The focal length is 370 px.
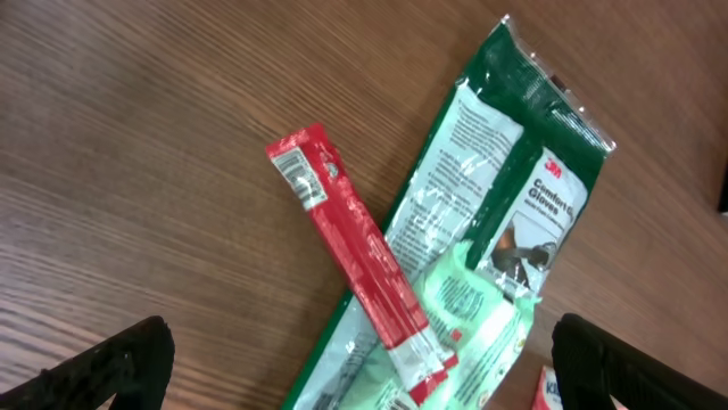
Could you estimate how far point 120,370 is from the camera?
0.07m

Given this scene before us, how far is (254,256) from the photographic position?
194 mm

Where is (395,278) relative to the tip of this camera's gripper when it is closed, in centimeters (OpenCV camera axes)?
(1.7, 0.4, 9.7)

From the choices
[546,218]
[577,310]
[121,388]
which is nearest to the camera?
[121,388]

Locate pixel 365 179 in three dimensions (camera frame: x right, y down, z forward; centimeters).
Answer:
(0.0, -1.5, 21.2)

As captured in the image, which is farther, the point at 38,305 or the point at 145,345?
the point at 38,305

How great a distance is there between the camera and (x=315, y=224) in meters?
0.19

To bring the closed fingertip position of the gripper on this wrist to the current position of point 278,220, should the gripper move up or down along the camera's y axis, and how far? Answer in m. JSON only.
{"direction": "up", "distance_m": 0.026}

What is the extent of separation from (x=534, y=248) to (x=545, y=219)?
21 mm

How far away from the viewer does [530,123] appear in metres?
0.24

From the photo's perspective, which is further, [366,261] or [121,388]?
[366,261]

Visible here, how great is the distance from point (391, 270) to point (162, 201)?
118mm

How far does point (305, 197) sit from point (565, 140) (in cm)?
18.0

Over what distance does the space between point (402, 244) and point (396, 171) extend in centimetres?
4.3

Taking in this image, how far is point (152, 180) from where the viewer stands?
17.3cm

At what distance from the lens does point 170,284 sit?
0.18m

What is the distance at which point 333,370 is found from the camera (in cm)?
19.8

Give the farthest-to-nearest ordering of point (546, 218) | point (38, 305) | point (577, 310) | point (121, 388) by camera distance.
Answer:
point (577, 310), point (546, 218), point (38, 305), point (121, 388)

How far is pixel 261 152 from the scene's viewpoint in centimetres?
18.9

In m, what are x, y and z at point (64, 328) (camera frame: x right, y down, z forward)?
(-0.138, 0.056, 0.168)

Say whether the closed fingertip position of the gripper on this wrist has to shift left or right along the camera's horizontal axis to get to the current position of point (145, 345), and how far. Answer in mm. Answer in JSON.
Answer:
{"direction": "left", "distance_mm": 45}

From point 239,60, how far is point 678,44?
34.5 centimetres

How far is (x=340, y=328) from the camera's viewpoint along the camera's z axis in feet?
0.65

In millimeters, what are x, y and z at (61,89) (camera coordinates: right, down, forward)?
(-130, -50, 157)

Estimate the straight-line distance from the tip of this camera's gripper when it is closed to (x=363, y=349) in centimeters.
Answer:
11.5

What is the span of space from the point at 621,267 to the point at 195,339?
32.2 cm

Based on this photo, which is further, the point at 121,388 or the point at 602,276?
the point at 602,276
